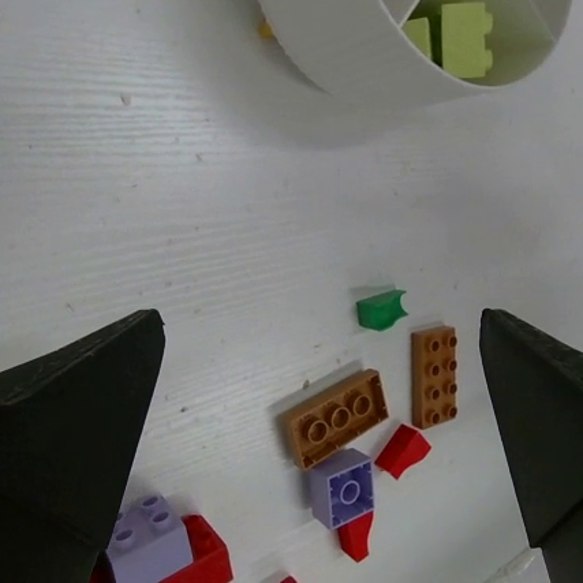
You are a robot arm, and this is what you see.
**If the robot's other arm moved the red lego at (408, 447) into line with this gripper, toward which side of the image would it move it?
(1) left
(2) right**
1

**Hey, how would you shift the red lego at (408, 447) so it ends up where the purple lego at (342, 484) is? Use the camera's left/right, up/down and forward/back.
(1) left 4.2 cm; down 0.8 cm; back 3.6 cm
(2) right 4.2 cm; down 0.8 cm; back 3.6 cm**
1

